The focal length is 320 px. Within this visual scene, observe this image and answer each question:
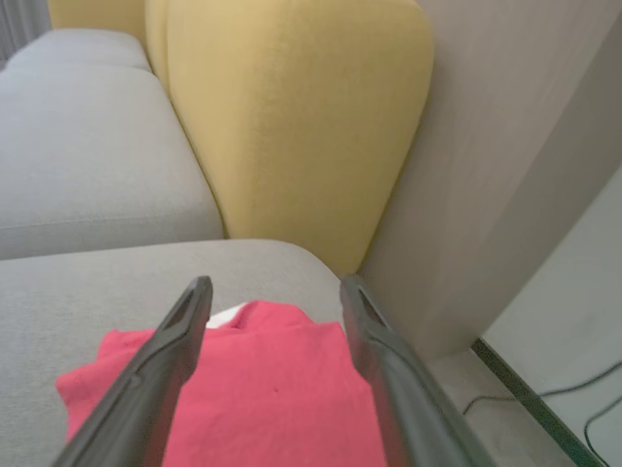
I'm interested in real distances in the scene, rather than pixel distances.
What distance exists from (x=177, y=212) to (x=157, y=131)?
0.317 m

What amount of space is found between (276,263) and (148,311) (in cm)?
17.7

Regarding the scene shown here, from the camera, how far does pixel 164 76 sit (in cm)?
139.6

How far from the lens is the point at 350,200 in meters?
0.592

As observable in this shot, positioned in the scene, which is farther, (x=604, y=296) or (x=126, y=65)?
(x=126, y=65)

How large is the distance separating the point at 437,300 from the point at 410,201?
0.632 feet

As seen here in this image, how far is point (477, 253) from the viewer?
1.803ft

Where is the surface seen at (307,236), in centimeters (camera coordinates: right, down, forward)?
(-0.8, 0.6, 59.6)

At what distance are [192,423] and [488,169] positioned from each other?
1.673 ft

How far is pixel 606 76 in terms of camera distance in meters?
0.415

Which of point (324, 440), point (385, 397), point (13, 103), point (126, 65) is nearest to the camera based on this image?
point (385, 397)

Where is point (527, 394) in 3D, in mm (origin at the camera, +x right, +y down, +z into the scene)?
(560, 416, 850)

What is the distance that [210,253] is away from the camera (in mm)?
395

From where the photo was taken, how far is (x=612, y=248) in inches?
26.99

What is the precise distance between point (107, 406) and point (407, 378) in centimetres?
6.3

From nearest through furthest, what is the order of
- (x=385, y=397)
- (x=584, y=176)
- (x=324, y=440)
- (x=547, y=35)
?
(x=385, y=397)
(x=324, y=440)
(x=547, y=35)
(x=584, y=176)

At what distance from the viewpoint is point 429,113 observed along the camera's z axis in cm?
56.9

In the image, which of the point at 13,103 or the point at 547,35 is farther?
the point at 13,103

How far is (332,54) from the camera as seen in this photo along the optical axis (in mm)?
438

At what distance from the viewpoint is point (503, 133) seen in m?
0.480

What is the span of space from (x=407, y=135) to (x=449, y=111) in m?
0.066

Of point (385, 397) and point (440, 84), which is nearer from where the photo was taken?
point (385, 397)

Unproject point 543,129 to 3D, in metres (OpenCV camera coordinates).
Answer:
(0.292, -0.130, 0.442)
